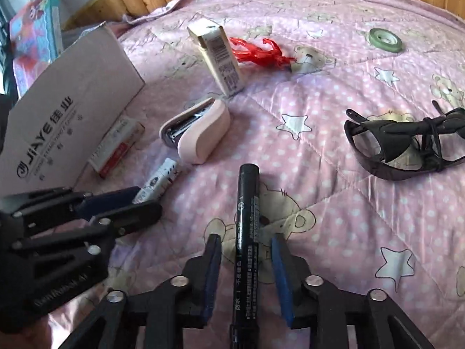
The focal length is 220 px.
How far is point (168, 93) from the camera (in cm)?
23.8
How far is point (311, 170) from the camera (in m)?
0.142
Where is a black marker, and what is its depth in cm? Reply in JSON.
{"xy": [245, 250], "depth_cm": 11.6}
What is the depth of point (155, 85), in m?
0.259
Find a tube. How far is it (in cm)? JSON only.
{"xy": [161, 176], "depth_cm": 15.9}
